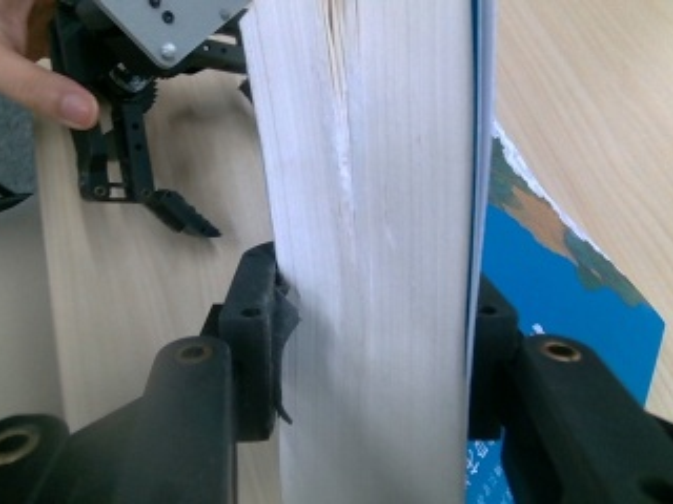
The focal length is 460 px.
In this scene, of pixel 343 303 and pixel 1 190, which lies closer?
pixel 343 303

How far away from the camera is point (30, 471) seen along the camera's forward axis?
1.94 inches

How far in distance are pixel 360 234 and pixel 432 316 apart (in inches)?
0.77

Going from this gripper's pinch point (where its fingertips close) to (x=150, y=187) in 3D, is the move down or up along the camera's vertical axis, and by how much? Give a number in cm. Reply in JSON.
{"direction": "up", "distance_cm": 4.1}

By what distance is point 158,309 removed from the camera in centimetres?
25.2

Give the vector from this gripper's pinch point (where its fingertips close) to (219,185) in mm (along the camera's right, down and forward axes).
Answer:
(-76, -50, 173)

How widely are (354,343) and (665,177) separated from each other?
0.321m

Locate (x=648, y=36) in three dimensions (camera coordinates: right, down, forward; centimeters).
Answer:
(24.1, -16.7, 36.6)

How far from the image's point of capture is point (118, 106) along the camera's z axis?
0.216 metres

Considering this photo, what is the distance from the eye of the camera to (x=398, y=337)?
0.085 meters

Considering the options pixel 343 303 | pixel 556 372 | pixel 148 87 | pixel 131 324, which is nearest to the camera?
pixel 556 372

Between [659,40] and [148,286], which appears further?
[659,40]

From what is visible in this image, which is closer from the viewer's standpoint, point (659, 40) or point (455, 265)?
point (455, 265)

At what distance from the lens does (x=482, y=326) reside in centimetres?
8.0

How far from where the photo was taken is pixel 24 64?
188 mm

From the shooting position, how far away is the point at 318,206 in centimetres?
8.9

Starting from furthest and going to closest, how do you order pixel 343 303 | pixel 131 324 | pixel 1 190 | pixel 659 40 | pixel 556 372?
pixel 1 190 → pixel 659 40 → pixel 131 324 → pixel 343 303 → pixel 556 372

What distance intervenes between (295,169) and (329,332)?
0.108 feet

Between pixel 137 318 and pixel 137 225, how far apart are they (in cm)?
5.8

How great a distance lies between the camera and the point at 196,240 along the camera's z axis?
269 mm

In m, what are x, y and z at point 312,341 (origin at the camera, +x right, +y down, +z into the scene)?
(-0.005, 0.018, 0.092)

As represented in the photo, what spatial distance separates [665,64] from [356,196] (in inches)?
15.26

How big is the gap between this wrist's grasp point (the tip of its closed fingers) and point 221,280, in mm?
164

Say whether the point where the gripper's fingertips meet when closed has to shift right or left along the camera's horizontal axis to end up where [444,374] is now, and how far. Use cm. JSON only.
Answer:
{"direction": "right", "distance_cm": 1.7}

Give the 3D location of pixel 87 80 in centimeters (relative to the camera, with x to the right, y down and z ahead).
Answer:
(-11.4, -7.9, 20.2)

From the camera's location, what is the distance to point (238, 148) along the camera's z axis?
29.7 cm

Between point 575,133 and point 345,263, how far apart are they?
0.299 metres
